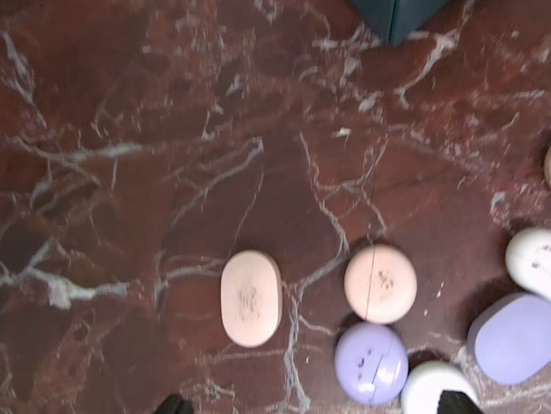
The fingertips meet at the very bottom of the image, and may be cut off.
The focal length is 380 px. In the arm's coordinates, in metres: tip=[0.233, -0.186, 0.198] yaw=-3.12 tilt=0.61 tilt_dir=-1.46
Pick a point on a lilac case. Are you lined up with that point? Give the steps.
Lilac case: pixel (515, 336)
Where the gripper would land if lowered straight down: (331, 301)
Error right in the picture ≈ 0.118 m
Error up in the picture ≈ -0.016 m
Picture right, in the arm's axes = (cos(yaw), sin(yaw)) = (cos(-3.12), sin(-3.12)) = (-1.000, -0.022)
Picture up, in the arm's axes = (-sin(yaw), cos(yaw)) = (0.022, -1.000)
Move = error right × picture right + error up × picture up = 0.118 × (-1.000, -0.022) + (-0.016) × (0.022, -1.000) = (-0.118, 0.013) m
Goal = tip + move = (0.233, -0.186) + (-0.118, 0.013) = (0.115, -0.173) m
Length of the move = √((-0.118)² + 0.013²) = 0.119 m
Lined up (within 0.02 m)? 0.119 ≥ 0.02, so no
